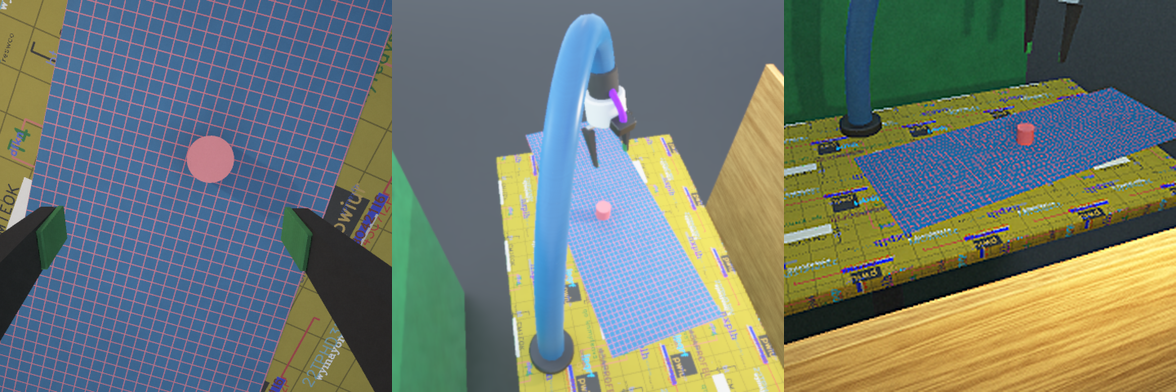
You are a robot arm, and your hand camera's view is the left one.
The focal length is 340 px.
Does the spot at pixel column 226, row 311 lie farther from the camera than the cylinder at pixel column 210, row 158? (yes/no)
yes

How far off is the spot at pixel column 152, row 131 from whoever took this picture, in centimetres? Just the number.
29

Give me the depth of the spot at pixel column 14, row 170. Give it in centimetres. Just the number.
30

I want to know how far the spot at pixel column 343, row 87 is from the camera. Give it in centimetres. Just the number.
29

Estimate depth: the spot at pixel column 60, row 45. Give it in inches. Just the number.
11

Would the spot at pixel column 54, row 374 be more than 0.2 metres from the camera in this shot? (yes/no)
yes

